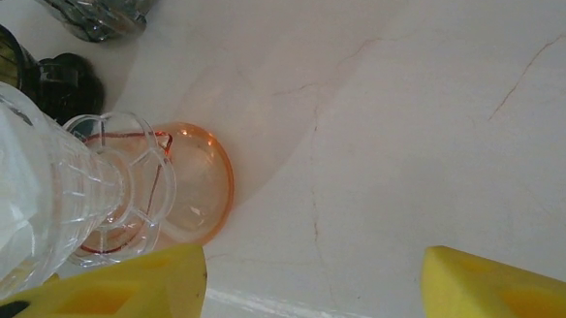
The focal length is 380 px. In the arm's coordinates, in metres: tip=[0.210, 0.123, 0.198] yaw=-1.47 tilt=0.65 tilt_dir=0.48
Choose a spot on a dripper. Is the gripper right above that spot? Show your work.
Dripper: at (58, 185)
Where the gripper would land: (382, 208)
Gap right in the image ≈ -0.112 m
Gap up in the image ≈ 0.016 m
Image right, in the arm's axes = (cos(yaw), sin(yaw)) = (cos(-1.47), sin(-1.47)) = (0.101, -0.995)
Image up, in the arm's axes = (-sin(yaw), cos(yaw)) = (0.995, 0.101)
Move = gap right * image right + gap up * image up = -0.112 * (0.101, -0.995) + 0.016 * (0.995, 0.101) = (0.005, 0.113) m
New position = tip + move = (0.210, 0.123) + (0.005, 0.113) = (0.215, 0.236) m
Length of the move = sqrt(0.005^2 + 0.113^2) = 0.113 m
Lined up (within 0.02 m)? 0.113 >= 0.02, so no
